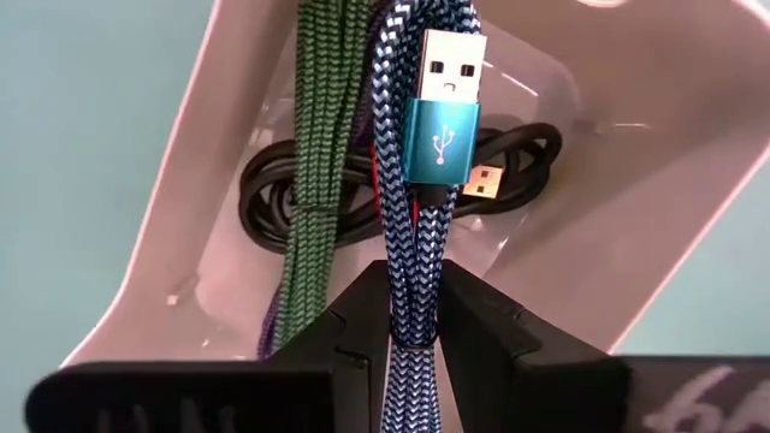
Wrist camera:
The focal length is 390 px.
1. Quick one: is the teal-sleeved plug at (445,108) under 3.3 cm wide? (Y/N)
Y.
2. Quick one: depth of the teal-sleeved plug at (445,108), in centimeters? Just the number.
8.4
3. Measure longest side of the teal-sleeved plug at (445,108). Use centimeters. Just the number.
3.2
